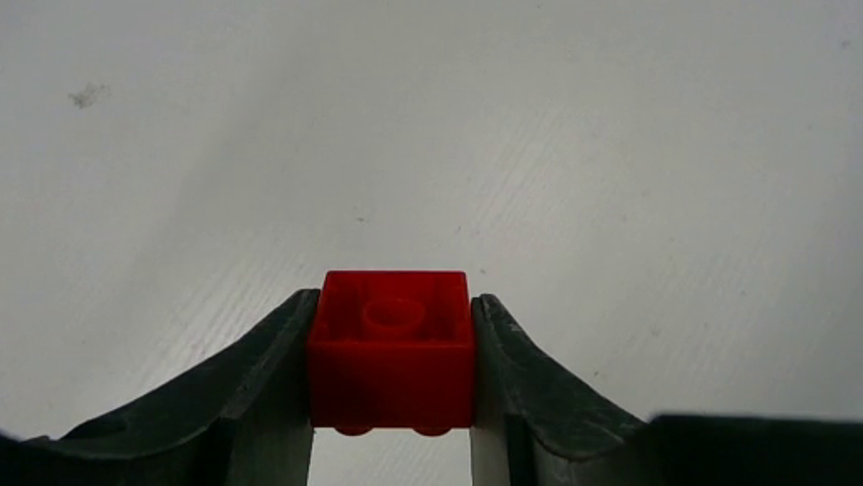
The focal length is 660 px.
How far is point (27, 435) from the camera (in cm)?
32.2
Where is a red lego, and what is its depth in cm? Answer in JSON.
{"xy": [393, 348], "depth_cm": 11.9}
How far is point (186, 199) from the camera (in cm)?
34.9
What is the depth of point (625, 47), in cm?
35.7
